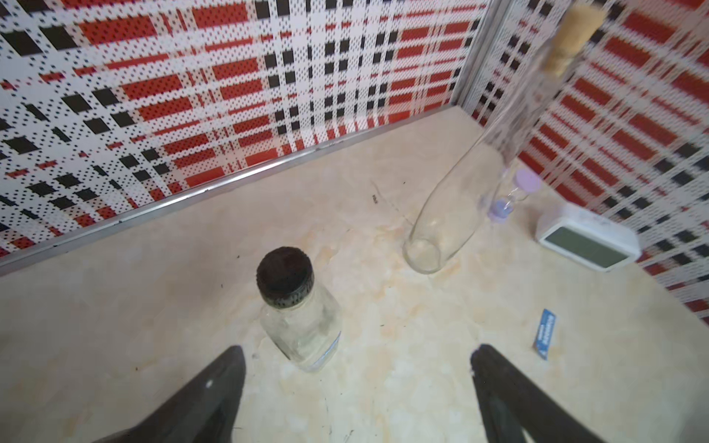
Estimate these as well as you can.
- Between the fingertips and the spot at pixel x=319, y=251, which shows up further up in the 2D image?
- The spot at pixel x=319, y=251 is further up in the 2D image.
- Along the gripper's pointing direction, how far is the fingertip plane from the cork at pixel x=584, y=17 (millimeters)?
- Around 131 mm to go.
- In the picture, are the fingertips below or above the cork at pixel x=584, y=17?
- The fingertips appear below the cork at pixel x=584, y=17 in the picture.
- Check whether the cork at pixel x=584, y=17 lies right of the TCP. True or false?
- true
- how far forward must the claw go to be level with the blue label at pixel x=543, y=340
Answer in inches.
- Around 8.0 in forward.
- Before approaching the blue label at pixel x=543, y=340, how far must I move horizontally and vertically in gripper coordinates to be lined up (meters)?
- You'd move 0.289 m right and 0.246 m down.
